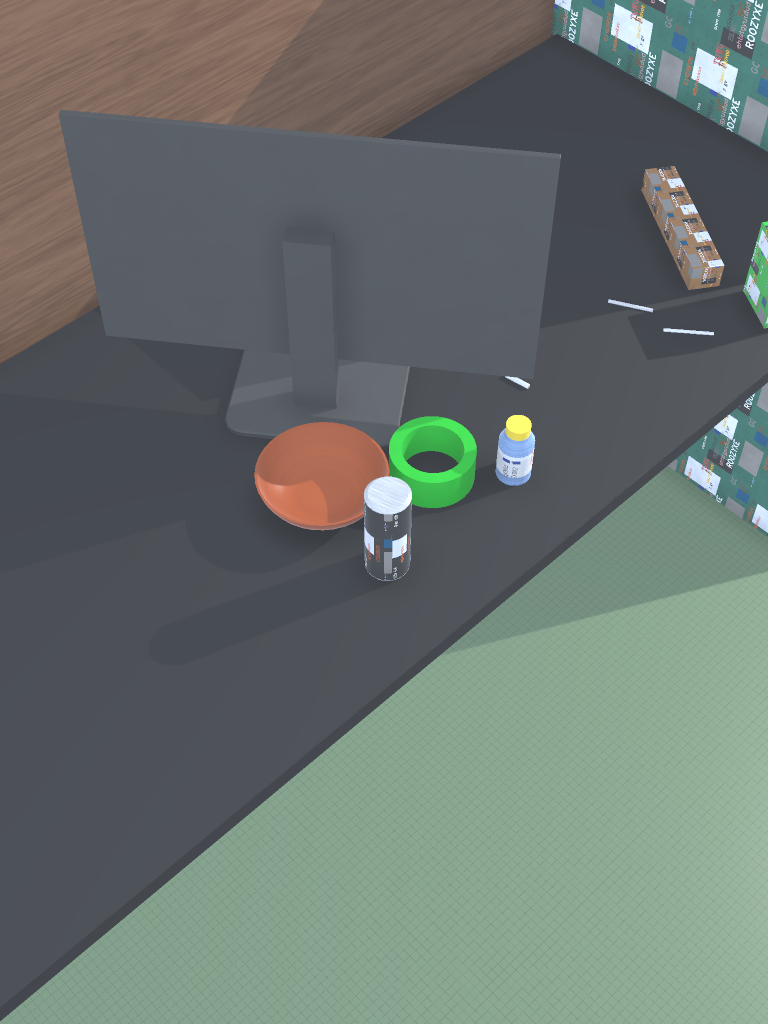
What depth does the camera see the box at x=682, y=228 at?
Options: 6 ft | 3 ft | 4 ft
6 ft
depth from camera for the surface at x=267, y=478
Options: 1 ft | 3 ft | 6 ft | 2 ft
6 ft
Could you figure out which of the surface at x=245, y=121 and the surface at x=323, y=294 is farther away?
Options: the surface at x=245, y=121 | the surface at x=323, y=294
the surface at x=245, y=121
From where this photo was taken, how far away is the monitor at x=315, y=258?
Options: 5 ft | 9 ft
5 ft
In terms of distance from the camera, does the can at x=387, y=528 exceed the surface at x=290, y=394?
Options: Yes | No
No
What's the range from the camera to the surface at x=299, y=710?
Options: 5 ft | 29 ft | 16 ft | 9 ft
5 ft
